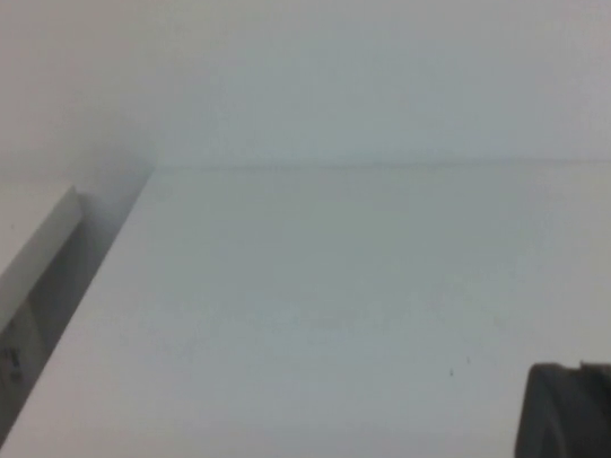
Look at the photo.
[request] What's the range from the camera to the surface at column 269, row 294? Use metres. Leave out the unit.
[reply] 0.433
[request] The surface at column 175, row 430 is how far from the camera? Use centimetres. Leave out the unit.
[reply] 33.9
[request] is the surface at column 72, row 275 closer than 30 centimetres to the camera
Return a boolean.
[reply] false
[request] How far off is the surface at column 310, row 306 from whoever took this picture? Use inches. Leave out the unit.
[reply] 16.5
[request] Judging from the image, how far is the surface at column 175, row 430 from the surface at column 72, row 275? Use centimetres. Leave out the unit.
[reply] 36.7
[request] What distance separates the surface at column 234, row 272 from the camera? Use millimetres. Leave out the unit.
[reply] 461
